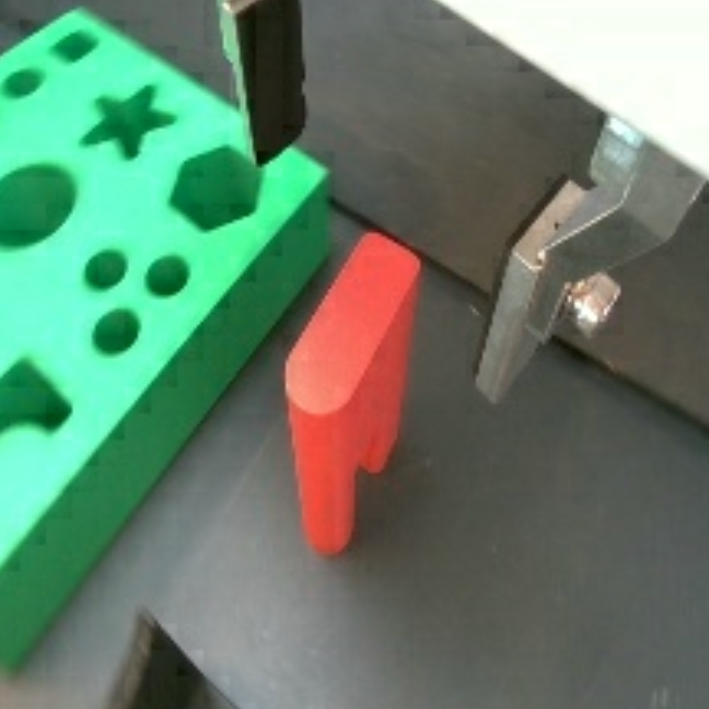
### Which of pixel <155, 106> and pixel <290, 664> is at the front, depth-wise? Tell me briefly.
Weighing pixel <155, 106> against pixel <290, 664> for camera distance, the nearer is pixel <290, 664>.

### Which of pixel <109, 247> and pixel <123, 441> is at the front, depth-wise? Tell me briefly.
Weighing pixel <109, 247> against pixel <123, 441> for camera distance, the nearer is pixel <123, 441>.

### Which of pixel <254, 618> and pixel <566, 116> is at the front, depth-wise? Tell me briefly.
Weighing pixel <254, 618> against pixel <566, 116> for camera distance, the nearer is pixel <254, 618>.

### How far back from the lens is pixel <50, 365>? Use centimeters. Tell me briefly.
Relative to the camera, pixel <50, 365> sits at a depth of 23 centimetres.

